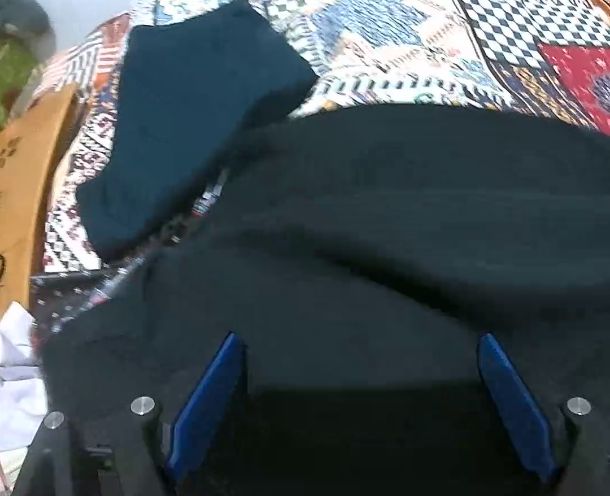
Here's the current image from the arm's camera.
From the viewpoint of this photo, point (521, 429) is 0.071 m away.
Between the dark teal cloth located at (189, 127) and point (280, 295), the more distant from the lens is the dark teal cloth located at (189, 127).
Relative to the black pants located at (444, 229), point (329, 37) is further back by 0.143 m.
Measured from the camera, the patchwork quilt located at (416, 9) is 0.278 m away.
